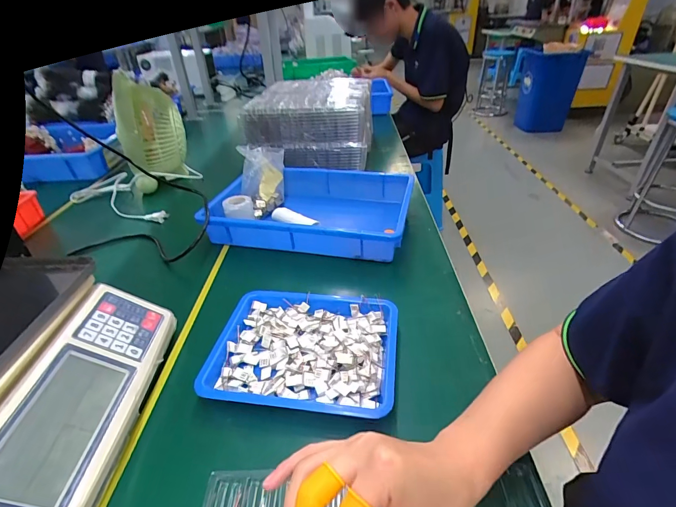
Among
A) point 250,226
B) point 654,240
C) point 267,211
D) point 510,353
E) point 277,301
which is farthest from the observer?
point 654,240

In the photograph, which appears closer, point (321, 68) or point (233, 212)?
point (233, 212)

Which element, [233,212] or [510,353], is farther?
[510,353]

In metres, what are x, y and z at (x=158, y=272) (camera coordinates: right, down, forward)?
(-0.307, 0.032, 0.624)

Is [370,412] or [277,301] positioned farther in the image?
[277,301]

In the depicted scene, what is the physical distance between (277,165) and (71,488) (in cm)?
58.5

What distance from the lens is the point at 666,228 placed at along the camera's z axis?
77.81 inches

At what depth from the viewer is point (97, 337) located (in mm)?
407

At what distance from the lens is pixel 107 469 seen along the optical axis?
1.088 feet

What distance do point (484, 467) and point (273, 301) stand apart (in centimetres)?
33.7

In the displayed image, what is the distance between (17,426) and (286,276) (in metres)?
0.388

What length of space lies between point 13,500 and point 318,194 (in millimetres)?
648

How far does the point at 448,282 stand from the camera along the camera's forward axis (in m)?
0.566

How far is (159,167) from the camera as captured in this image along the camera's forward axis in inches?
34.08

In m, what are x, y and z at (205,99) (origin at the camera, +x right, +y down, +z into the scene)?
(-0.600, -0.701, 1.659)

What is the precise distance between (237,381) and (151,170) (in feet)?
2.145

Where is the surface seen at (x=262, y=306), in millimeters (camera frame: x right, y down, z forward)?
(-106, 75, 513)

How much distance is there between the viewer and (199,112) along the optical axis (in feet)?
5.020

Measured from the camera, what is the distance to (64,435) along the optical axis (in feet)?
1.085

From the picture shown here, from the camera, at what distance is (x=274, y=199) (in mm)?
775

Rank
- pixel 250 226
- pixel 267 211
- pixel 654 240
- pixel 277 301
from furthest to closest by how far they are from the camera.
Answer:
pixel 654 240
pixel 267 211
pixel 250 226
pixel 277 301

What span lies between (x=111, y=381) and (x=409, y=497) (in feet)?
1.076

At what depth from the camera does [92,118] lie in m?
1.171
